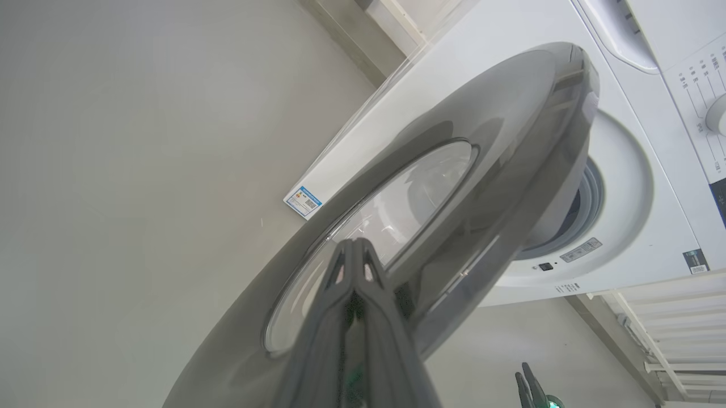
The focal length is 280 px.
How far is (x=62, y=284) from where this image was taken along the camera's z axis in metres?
0.47
